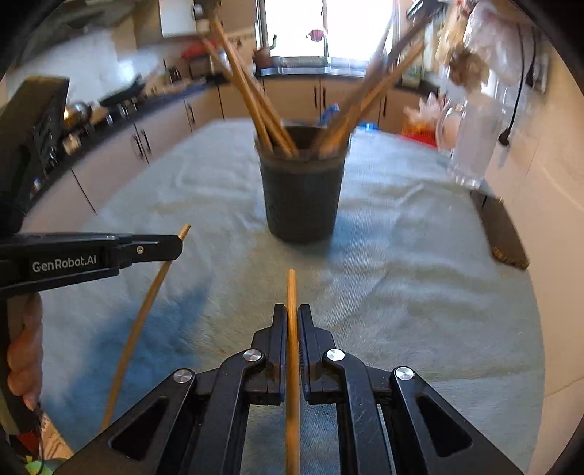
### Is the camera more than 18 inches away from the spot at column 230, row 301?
Nope.

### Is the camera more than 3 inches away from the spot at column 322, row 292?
Yep.

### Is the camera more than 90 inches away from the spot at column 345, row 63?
Nope.

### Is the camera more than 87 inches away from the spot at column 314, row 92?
Nope.

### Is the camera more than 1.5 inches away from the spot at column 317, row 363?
Yep.

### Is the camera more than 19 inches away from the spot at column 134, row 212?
Nope.

